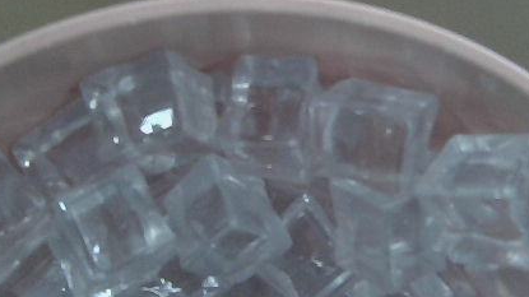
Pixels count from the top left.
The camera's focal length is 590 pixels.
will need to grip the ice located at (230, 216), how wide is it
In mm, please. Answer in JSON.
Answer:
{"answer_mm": 24}
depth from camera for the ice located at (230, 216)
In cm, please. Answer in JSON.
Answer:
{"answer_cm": 14}
